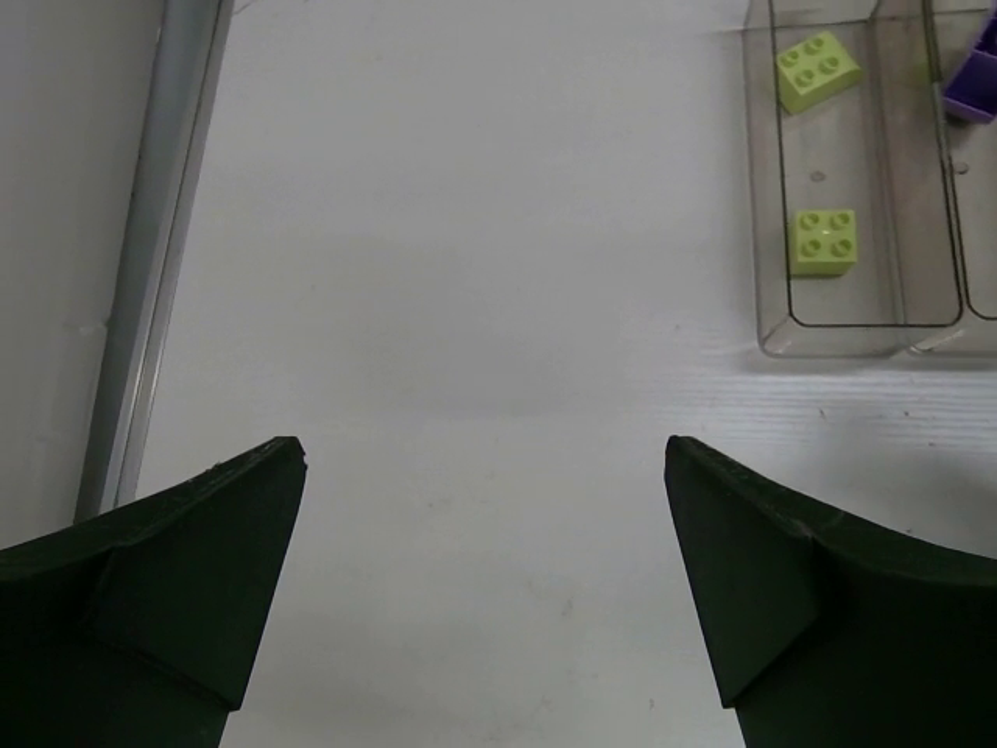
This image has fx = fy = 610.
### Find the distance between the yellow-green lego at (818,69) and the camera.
Around 360 mm.

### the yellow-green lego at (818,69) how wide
That'd be about 44 mm.

